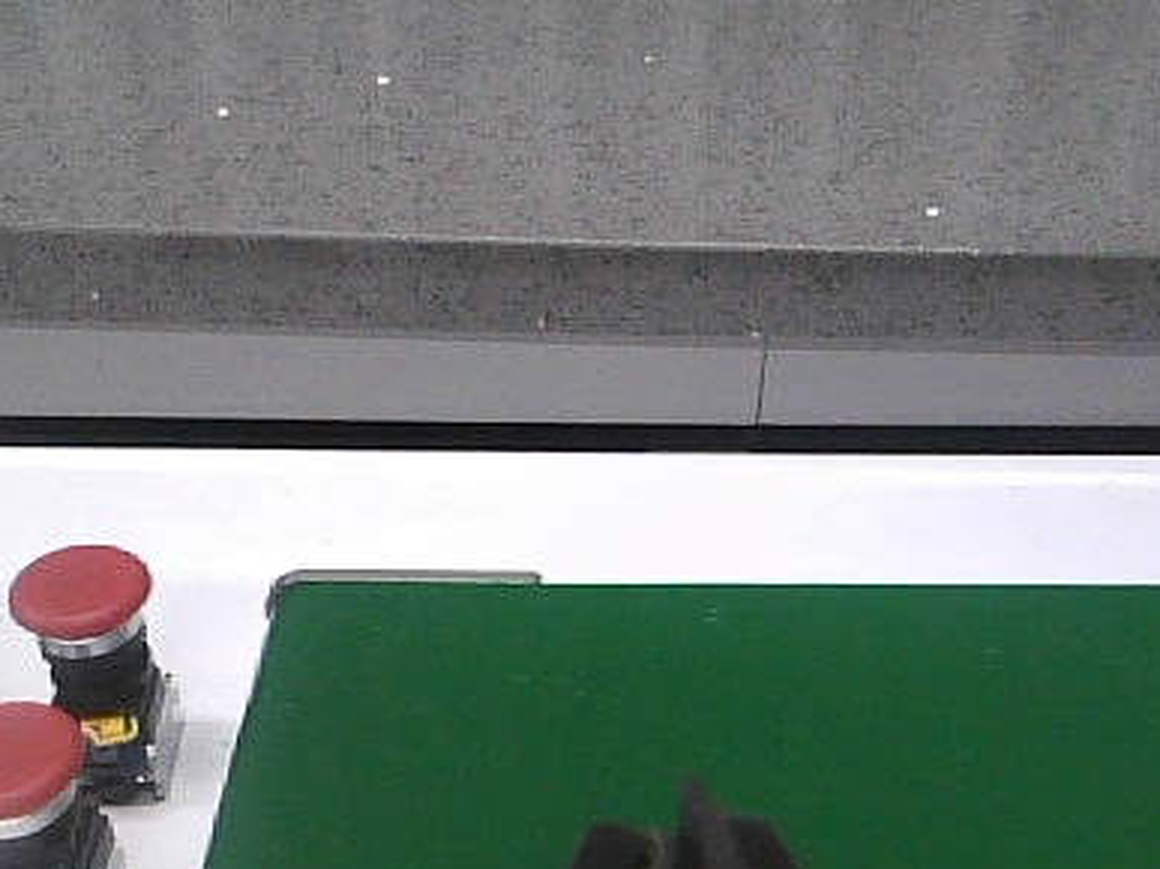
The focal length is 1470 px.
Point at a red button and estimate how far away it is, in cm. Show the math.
Location: (79, 594)
Opposite edges: (10, 593), (148, 593)
Size in the image = 148 - 10 = 138 px
Physical size ≈ 3.7 cm
Depth = focal length * physical size / size in the image = 1470 * 3.7 / 138 = 39.4 cm
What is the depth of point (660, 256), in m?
0.55
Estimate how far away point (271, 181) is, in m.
0.57
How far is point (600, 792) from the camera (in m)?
0.37
